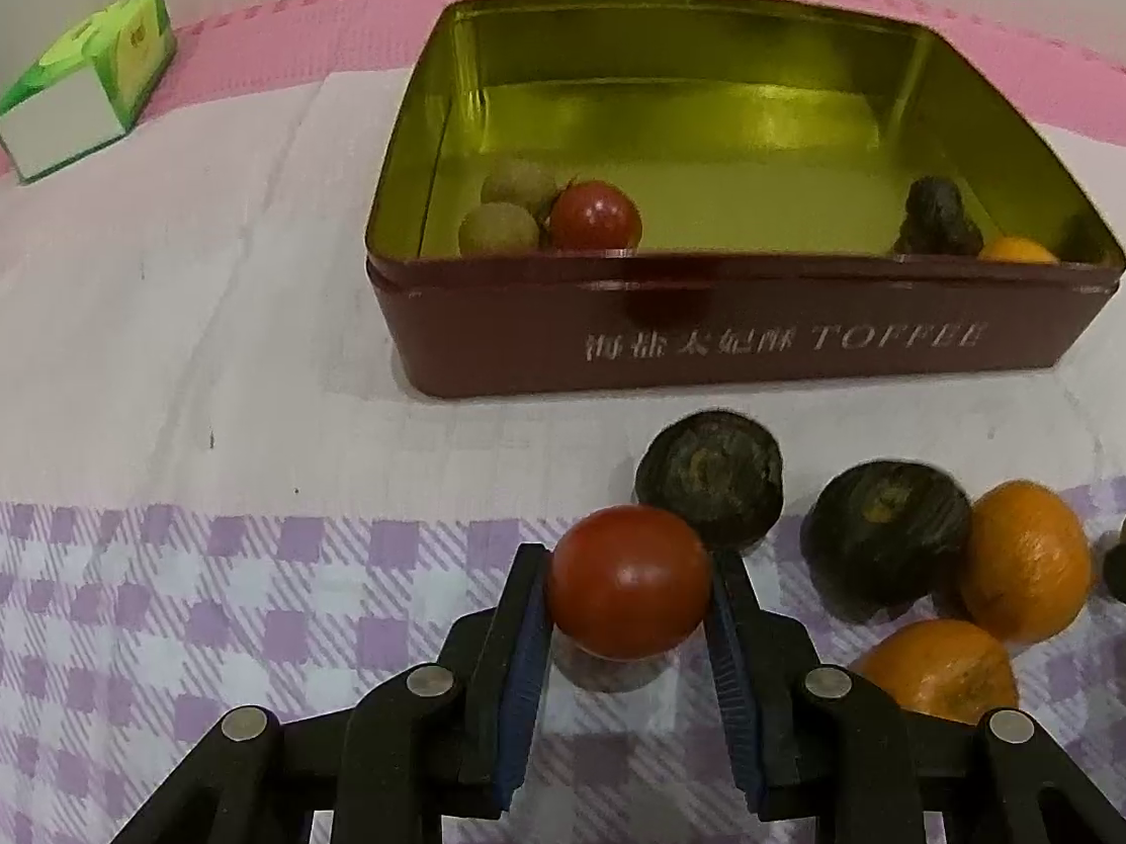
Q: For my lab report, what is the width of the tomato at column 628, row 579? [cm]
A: 2.9 centimetres
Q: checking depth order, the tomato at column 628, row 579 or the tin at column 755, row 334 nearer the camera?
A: the tomato
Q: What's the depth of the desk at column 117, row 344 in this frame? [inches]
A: 6.9 inches
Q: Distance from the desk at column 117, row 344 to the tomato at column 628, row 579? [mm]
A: 212 millimetres
